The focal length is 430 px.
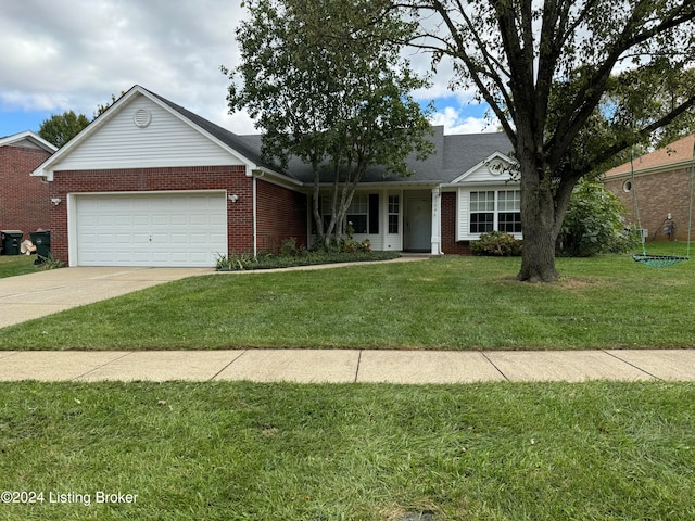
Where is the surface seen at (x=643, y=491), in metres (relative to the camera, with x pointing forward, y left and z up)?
(2.21, -1.51, -1.18)

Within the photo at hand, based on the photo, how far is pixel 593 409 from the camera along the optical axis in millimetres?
3127

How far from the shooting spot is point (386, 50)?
953cm

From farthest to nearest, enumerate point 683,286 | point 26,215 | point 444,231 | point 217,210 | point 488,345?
point 26,215, point 444,231, point 217,210, point 683,286, point 488,345

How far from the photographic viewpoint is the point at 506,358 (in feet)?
14.7

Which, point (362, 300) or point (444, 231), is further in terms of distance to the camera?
point (444, 231)

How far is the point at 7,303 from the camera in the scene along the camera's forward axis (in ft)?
25.3

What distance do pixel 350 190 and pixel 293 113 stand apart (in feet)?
11.6

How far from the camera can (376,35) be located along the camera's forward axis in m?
8.66

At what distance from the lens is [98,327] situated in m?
5.79

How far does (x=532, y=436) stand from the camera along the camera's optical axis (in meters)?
2.76

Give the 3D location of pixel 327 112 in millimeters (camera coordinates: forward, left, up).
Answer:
(13461, 626, 4619)

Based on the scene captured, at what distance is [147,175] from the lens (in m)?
13.0

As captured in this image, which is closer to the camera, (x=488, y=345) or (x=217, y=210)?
(x=488, y=345)

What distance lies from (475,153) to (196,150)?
443 inches

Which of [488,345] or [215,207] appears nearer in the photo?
[488,345]

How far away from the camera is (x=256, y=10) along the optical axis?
1253 centimetres

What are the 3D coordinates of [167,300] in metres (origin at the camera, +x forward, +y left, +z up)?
(7.52, 3.13, -0.69)

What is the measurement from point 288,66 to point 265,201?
407 cm

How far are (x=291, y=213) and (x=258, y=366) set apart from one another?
12.0 meters

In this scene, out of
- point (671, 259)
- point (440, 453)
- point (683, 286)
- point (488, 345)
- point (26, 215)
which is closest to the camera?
point (440, 453)

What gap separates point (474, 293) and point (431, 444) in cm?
545

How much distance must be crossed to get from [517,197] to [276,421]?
1495cm
